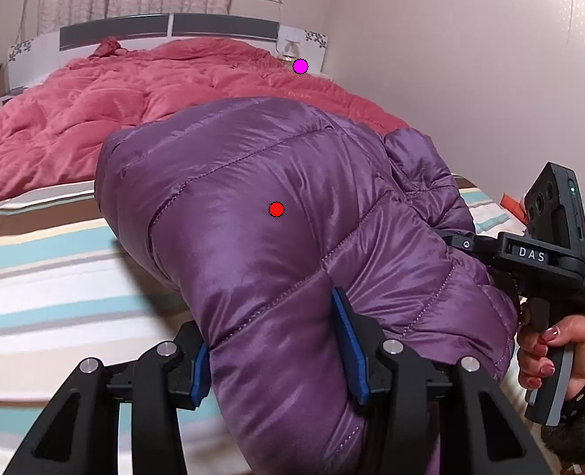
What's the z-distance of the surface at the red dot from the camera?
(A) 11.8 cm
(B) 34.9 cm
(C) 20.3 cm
A
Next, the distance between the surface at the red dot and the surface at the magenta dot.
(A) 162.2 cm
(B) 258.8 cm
B
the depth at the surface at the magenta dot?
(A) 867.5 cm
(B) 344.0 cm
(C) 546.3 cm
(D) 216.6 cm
D
